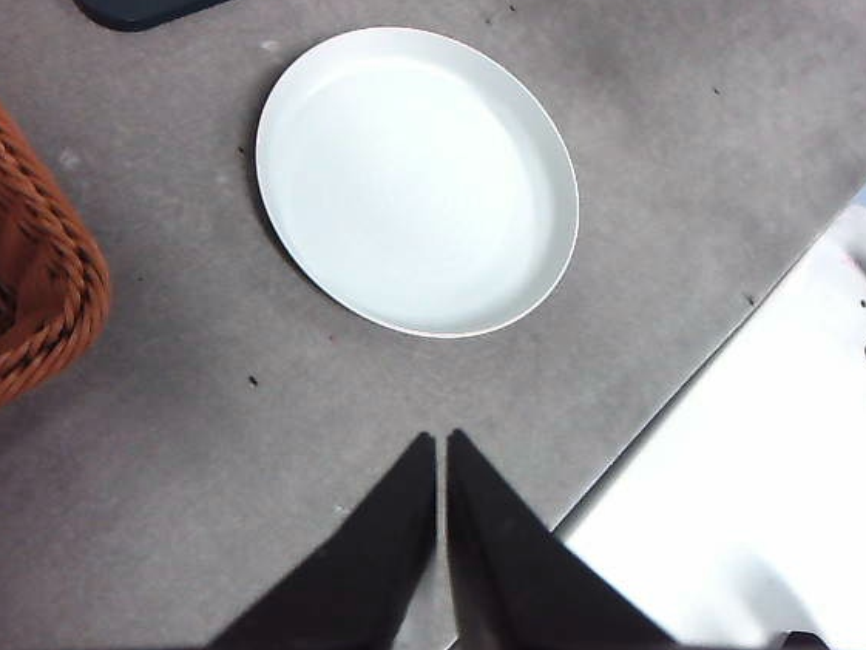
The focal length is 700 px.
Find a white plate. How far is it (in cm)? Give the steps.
Location: (417, 179)
Edges: (295, 60), (540, 305)
Size in the image = √((540 − 295)² + (305 − 60)²) = 346 px
Actual size ≈ 18.9 cm
Depth = focal length × actual size / size in the image = 700 × 18.9 / 346 = 38.2 cm
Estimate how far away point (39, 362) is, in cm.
25.3
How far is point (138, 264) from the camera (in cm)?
33.2
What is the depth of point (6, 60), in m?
0.340
